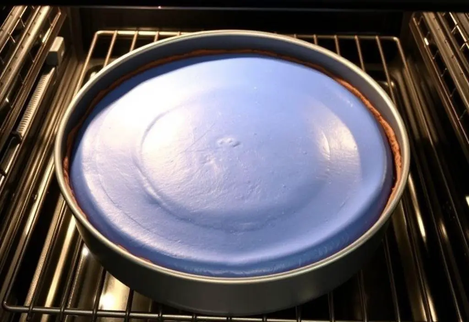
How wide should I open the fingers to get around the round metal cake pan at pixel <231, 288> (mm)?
287 mm.
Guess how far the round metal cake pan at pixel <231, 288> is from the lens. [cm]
68.1 cm.
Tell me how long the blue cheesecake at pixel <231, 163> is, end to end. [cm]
30.0 cm.
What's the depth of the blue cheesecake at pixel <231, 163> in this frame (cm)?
78.0 cm.
